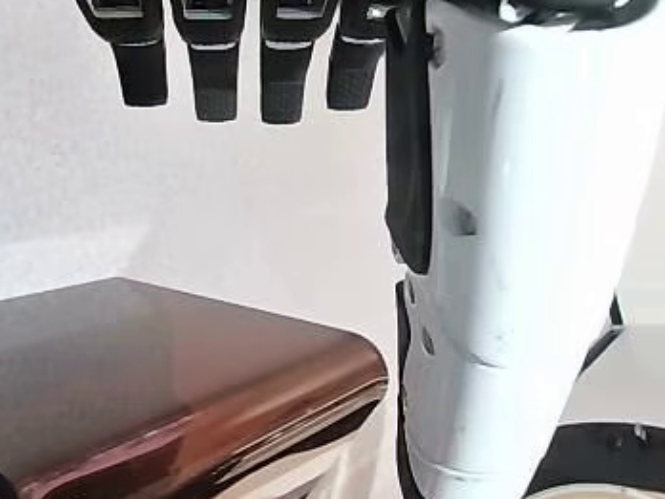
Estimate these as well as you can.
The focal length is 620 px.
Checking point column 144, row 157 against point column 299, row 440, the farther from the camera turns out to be point column 144, row 157.
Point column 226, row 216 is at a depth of 91.0 cm.
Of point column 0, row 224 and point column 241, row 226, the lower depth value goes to point column 0, row 224.
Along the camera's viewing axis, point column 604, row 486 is 65.4 cm out.
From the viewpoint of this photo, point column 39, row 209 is 68.0 cm away.
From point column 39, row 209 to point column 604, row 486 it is 64.9 cm.
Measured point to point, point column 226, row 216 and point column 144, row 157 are 16.5 cm apart.
